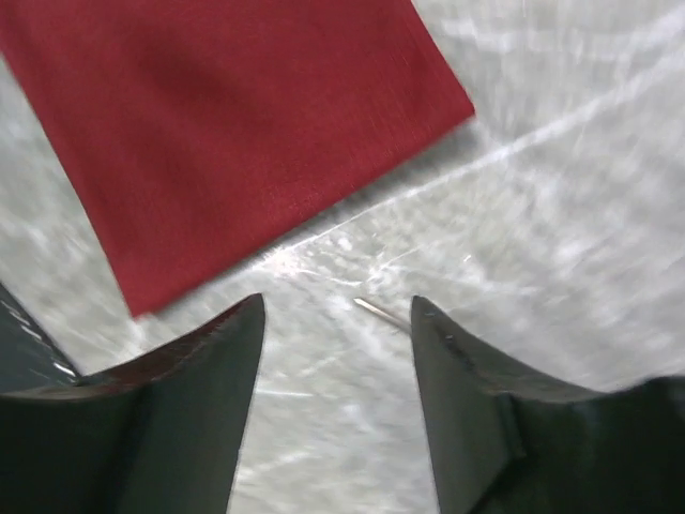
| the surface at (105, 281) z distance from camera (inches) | 11.8 |
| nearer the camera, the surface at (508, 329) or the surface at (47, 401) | surface at (47, 401) |
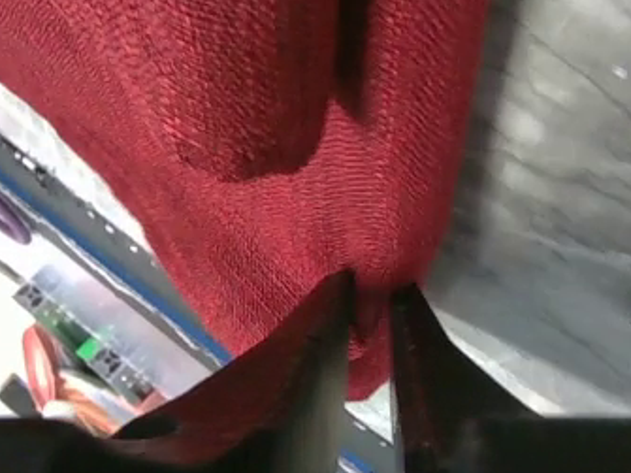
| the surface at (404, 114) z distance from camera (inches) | 3.4 |
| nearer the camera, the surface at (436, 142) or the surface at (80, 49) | surface at (436, 142) |
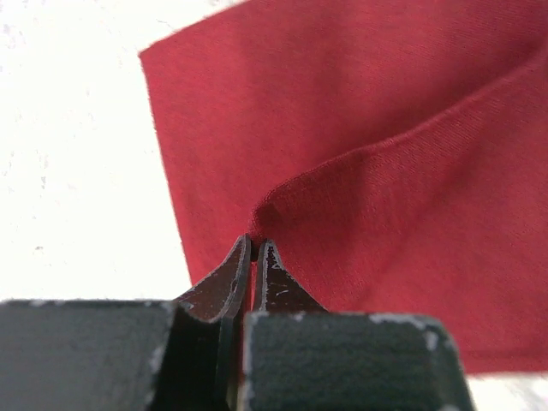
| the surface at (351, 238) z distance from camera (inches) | 6.8 |
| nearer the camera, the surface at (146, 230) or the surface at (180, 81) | surface at (180, 81) |
